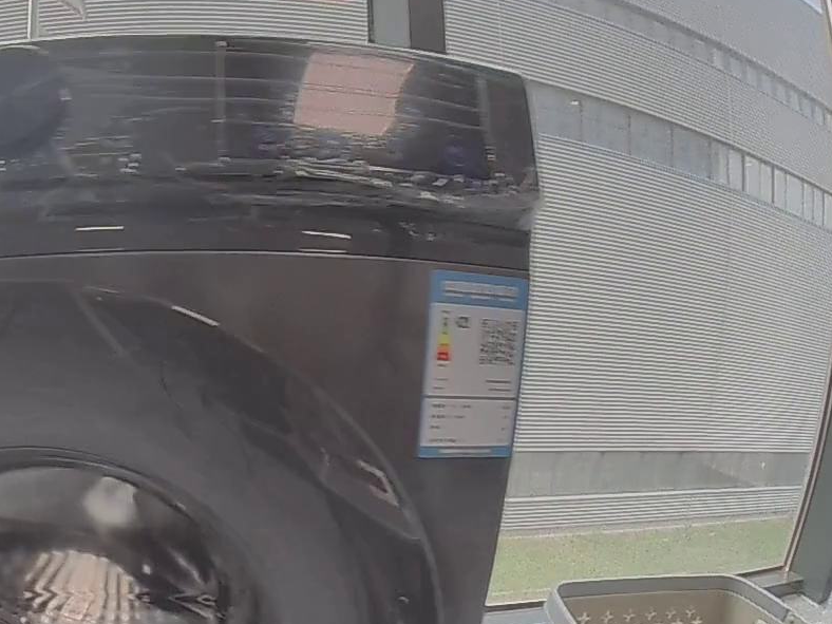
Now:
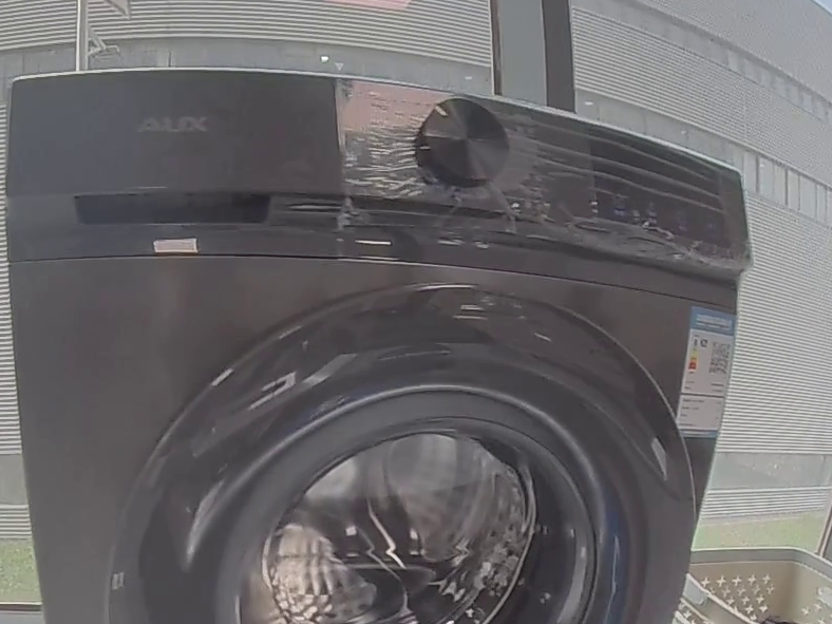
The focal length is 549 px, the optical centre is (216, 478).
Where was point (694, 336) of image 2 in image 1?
[441, 313]
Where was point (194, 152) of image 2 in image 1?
out of view
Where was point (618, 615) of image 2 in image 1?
out of view
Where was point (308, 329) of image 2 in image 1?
out of view
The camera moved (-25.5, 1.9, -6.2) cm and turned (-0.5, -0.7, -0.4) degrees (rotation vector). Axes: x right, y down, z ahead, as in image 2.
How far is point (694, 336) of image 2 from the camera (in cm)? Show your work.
Match in image 1: (441, 313)
Lens distortion: too large to triangulate
Depth ≈ 34.8 cm
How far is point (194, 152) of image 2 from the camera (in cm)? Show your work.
Match in image 1: out of view, so can't triangulate
Depth ≈ 29.8 cm
